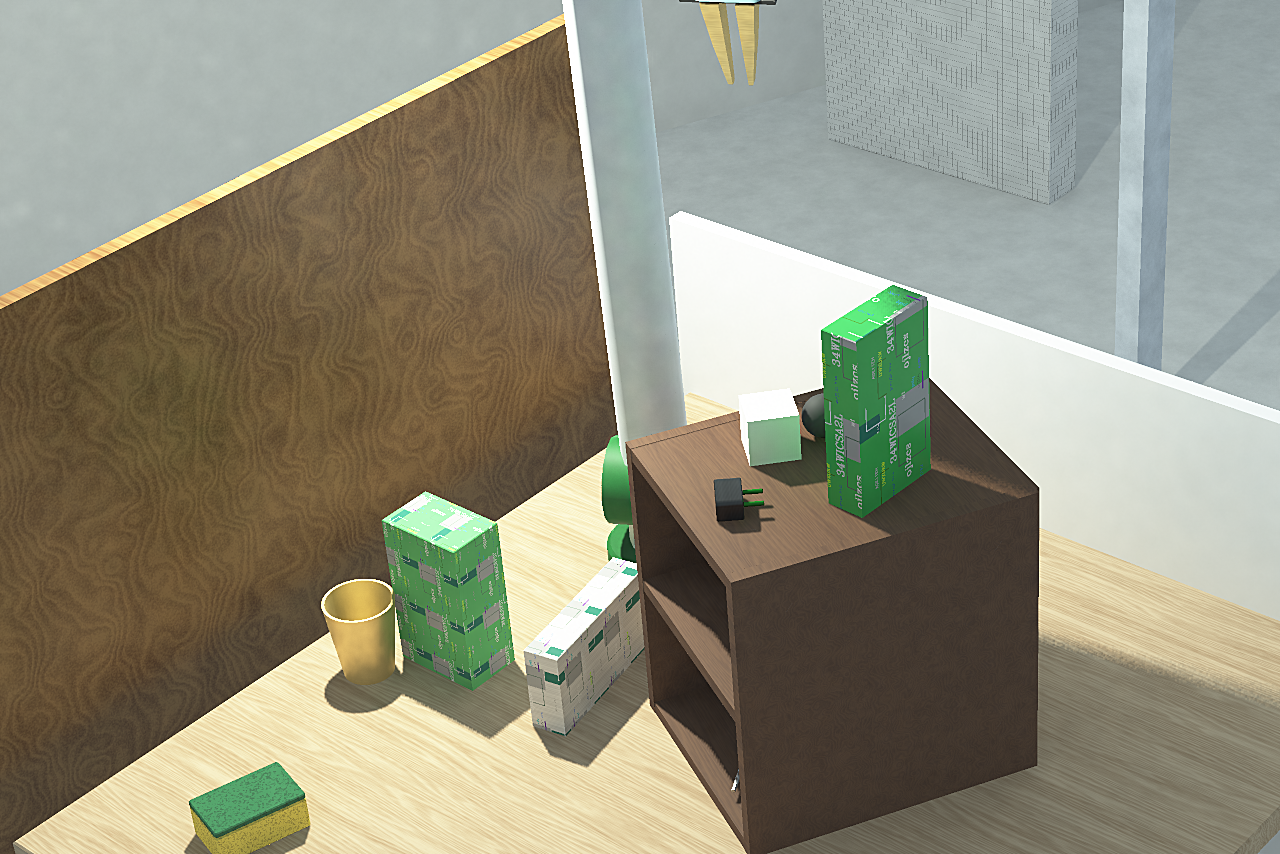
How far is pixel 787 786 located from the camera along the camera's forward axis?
224.5 centimetres

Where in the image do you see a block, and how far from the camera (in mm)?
(770,427), 2240 mm

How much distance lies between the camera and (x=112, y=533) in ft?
8.015

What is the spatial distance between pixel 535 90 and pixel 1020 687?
0.856m

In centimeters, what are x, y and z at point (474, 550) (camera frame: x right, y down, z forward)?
(-16.0, 11.9, 244.4)

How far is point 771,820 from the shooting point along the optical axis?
2258 mm

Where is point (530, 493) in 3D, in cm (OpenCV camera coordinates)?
(-12.6, 7.6, 291.2)

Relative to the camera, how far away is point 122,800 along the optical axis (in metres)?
2.407

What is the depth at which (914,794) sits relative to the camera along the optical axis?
7.572 ft

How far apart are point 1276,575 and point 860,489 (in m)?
0.550

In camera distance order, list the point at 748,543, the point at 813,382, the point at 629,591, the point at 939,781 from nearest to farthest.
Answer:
the point at 748,543, the point at 939,781, the point at 629,591, the point at 813,382

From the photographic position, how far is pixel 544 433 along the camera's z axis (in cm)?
289.8

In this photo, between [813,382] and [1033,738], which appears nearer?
[1033,738]

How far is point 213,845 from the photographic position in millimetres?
2313

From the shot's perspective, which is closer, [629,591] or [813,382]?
[629,591]

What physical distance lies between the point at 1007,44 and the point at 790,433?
287.9 centimetres

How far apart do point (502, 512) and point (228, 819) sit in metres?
0.667

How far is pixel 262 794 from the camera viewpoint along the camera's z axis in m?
2.337
